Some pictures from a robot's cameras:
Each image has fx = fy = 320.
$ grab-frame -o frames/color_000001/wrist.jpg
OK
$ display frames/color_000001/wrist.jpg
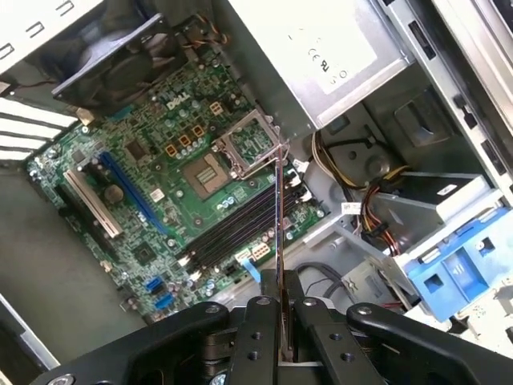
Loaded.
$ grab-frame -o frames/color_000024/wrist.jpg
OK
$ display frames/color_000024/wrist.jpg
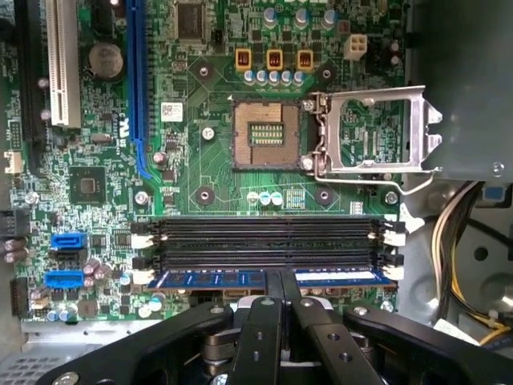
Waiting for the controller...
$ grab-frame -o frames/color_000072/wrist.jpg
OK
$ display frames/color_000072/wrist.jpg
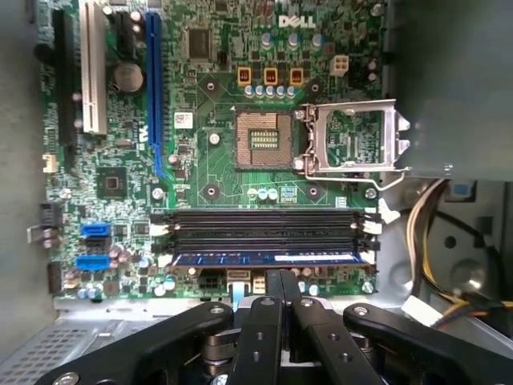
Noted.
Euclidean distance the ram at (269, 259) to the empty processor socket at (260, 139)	8.5 centimeters
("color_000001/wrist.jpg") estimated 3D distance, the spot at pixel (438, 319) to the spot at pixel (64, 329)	29.4 centimeters
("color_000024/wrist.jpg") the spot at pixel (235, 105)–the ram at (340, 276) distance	11.8 centimeters
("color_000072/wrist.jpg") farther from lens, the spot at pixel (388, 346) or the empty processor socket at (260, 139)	the empty processor socket at (260, 139)
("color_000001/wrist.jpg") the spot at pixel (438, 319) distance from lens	21.9 centimeters
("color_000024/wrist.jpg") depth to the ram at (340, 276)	18.0 centimeters
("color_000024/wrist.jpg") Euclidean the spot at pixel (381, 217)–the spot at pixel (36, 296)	21.9 centimeters
